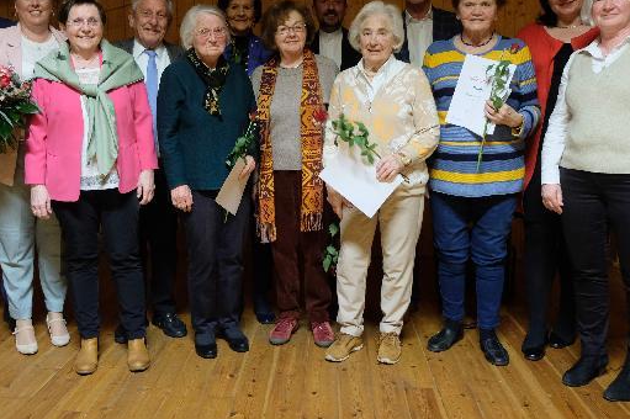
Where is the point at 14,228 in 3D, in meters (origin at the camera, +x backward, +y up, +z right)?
(-2.83, -0.09, -1.32)

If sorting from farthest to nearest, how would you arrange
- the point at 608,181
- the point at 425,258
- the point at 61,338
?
the point at 425,258 → the point at 61,338 → the point at 608,181

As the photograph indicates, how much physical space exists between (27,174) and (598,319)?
2.28 metres

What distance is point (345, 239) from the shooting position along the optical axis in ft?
9.30

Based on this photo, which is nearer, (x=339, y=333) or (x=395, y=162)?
(x=395, y=162)

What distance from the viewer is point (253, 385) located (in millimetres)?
2642

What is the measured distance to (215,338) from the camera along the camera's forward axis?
2.97 meters

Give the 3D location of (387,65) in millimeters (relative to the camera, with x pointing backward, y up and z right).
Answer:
(-2638, 570, 286)

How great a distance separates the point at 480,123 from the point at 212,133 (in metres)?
1.06

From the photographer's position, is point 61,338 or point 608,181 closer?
point 608,181

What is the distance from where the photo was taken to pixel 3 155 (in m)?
2.67

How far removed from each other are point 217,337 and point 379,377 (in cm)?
80

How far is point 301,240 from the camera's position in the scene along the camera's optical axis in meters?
2.95

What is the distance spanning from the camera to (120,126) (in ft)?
8.44

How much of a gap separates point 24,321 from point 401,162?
6.06ft

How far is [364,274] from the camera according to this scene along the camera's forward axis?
287 centimetres

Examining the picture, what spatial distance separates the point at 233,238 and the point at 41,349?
104 cm

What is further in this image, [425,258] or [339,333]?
[425,258]

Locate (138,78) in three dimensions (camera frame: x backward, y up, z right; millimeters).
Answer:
(-2643, 537, -722)

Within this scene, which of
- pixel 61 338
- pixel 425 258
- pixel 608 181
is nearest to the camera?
pixel 608 181

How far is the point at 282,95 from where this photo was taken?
9.15 feet

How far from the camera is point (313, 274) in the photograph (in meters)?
3.00

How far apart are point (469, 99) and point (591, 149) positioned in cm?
48
